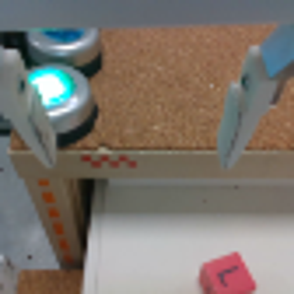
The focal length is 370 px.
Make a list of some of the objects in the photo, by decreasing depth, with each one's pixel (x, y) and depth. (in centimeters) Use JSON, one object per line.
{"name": "red letter block", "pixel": [225, 274], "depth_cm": 34.0}
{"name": "silver round push light", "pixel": [75, 47], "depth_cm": 33.6}
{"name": "silver round push light", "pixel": [64, 92], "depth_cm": 29.7}

